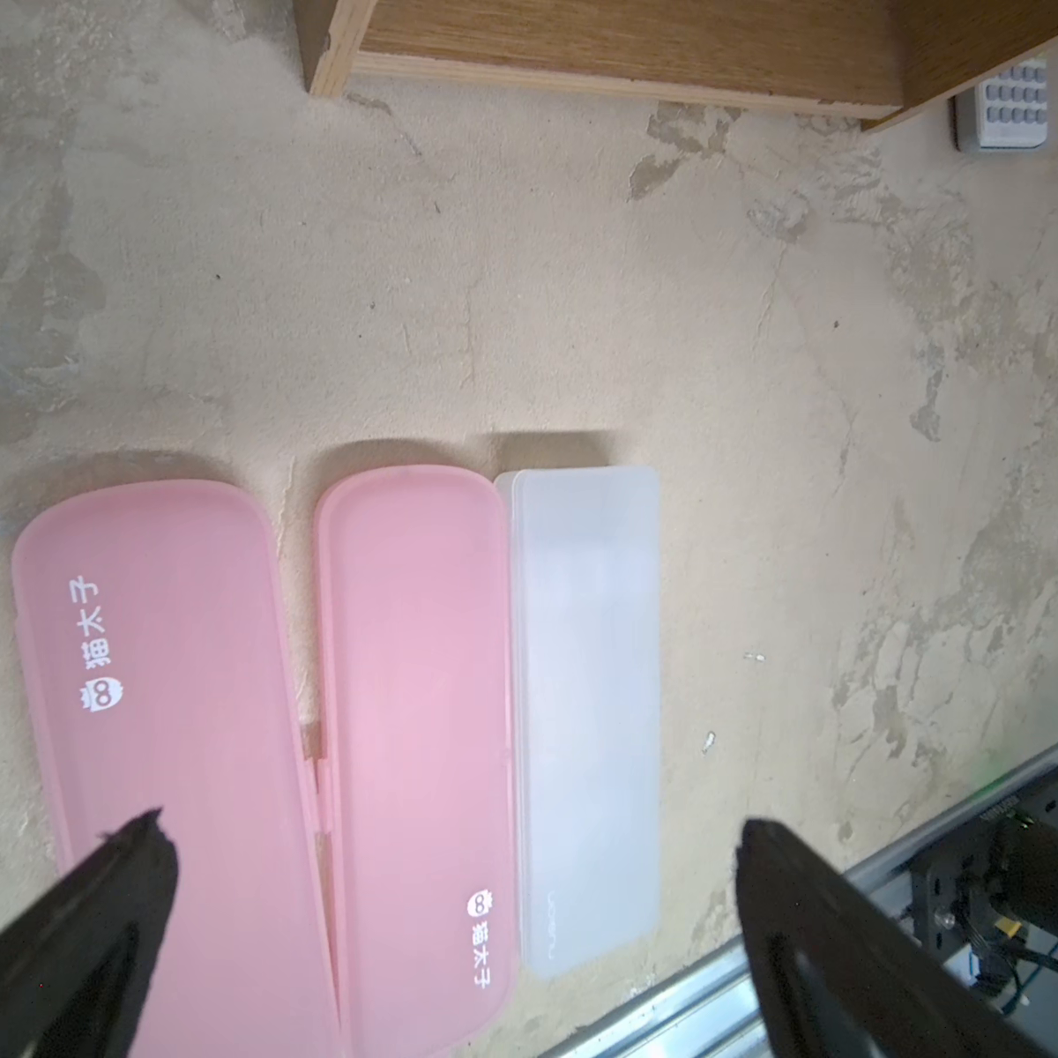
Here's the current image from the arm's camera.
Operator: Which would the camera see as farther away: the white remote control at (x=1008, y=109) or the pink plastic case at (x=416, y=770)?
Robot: the white remote control
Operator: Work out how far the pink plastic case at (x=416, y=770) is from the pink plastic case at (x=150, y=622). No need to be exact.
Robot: 11 centimetres
